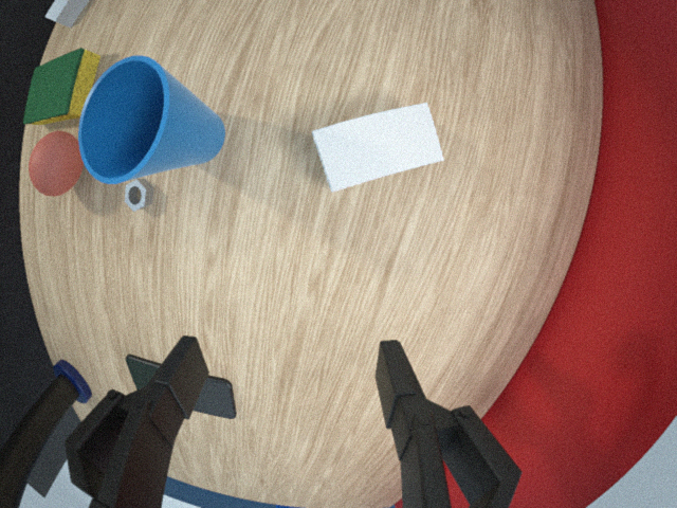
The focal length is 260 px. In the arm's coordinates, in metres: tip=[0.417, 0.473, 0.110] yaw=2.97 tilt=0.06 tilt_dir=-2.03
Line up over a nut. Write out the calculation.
Nut: pixel (133, 196)
Where the gripper would land: (301, 269)
Gap right in the image ≈ -0.160 m
Gap up in the image ≈ 0.074 m
Image right, in the arm's axes = (cos(yaw), sin(yaw)) = (cos(2.97), sin(2.97)) = (-0.985, 0.171)
Image up, in the arm's axes = (-sin(yaw), cos(yaw)) = (-0.171, -0.985)
Move = gap right × image right + gap up × image up = -0.160 × (-0.985, 0.171) + 0.074 × (-0.171, -0.985) = (0.145, -0.100) m
Target = tip + move = (0.417, 0.473) + (0.145, -0.100) = (0.562, 0.373) m
Distance to move = √(0.145² + (-0.100)²) = 0.176 m
Lined up before moving (within 0.02 m)? 0.176 ≥ 0.02, so no
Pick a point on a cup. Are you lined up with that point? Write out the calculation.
Cup: pixel (135, 122)
Where the gripper would land: (301, 269)
Gap right in the image ≈ -0.110 m
Gap up in the image ≈ 0.127 m
Image right, in the arm's axes = (cos(yaw), sin(yaw)) = (cos(2.97), sin(2.97)) = (-0.985, 0.171)
Image up, in the arm's axes = (-sin(yaw), cos(yaw)) = (-0.171, -0.985)
Move = gap right × image right + gap up × image up = -0.110 × (-0.985, 0.171) + 0.127 × (-0.171, -0.985) = (0.087, -0.144) m
Target = tip + move = (0.417, 0.473) + (0.087, -0.144) = (0.504, 0.329) m
Distance to move = √(0.087² + (-0.144)²) = 0.168 m
Lined up (within 0.02 m)? 0.168 ≥ 0.02, so no
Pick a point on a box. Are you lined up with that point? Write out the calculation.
Box: pixel (377, 145)
Where the gripper would land: (301, 269)
Gap right in the image ≈ 0.054 m
Gap up in the image ≈ 0.102 m
Image right, in the arm's axes = (cos(yaw), sin(yaw)) = (cos(2.97), sin(2.97)) = (-0.985, 0.171)
Image up, in the arm's axes = (-sin(yaw), cos(yaw)) = (-0.171, -0.985)
Move = gap right × image right + gap up × image up = 0.054 × (-0.985, 0.171) + 0.102 × (-0.171, -0.985) = (-0.071, -0.091) m
Target = tip + move = (0.417, 0.473) + (-0.071, -0.091) = (0.346, 0.382) m
Distance to move = √((-0.071)² + (-0.091)²) = 0.115 m
Lined up (within 0.02 m)? 0.115 ≥ 0.02, so no
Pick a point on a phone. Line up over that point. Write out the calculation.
Phone: pixel (211, 395)
Where the gripper would land: (301, 269)
Gap right in the image ≈ -0.119 m
Gap up in the image ≈ -0.159 m
Image right, in the arm's axes = (cos(yaw), sin(yaw)) = (cos(2.97), sin(2.97)) = (-0.985, 0.171)
Image up, in the arm's axes = (-sin(yaw), cos(yaw)) = (-0.171, -0.985)
Move = gap right × image right + gap up × image up = -0.119 × (-0.985, 0.171) + (-0.159) × (-0.171, -0.985) = (0.144, 0.136) m
Target = tip + move = (0.417, 0.473) + (0.144, 0.136) = (0.561, 0.609) m
Distance to move = √(0.144² + 0.136²) = 0.198 m
Lined up before moving (within 0.02 m)? 0.198 ≥ 0.02, so no
